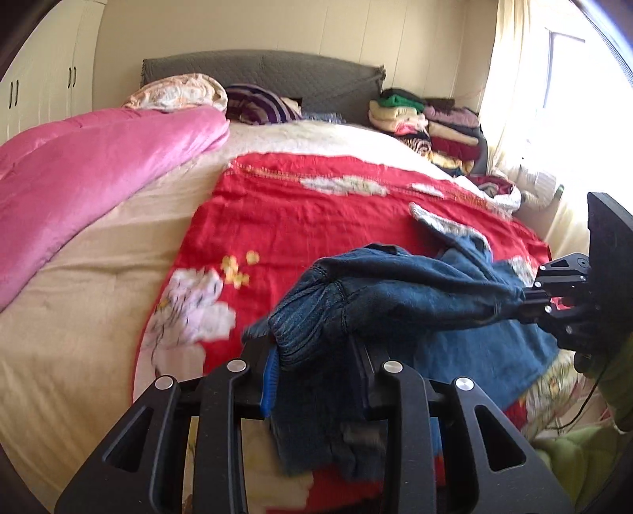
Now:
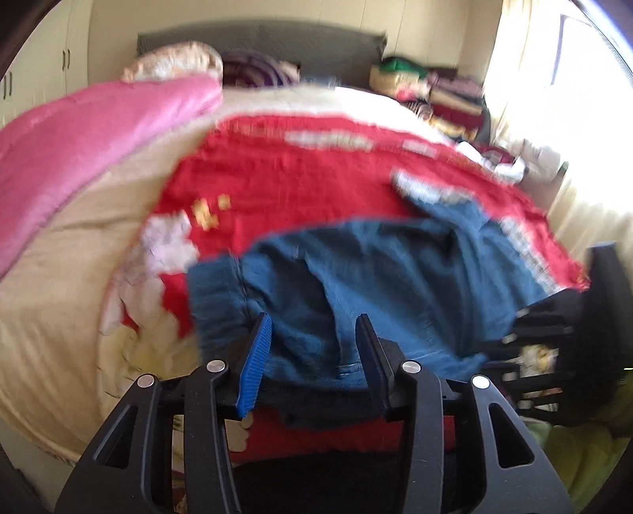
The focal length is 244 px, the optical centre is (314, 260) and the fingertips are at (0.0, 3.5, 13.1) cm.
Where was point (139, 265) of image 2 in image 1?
[170, 328]
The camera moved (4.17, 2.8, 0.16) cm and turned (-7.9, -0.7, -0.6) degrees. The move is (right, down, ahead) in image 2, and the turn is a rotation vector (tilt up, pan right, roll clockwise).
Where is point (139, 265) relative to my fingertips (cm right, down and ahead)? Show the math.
In image 1: (170, 328)
Lens distortion: too large to triangulate
Estimated depth ~ 18.3 cm
Right of the camera ~ -16.3 cm
Down from the camera ~ 0.4 cm
From the fingertips = (right, down, depth) - fingertips = (-16.3, 0.4, 18.3) - (0.0, 3.5, 13.1) = (-16.3, -3.1, 5.2) cm
Would closing now pinch that exact spot? no
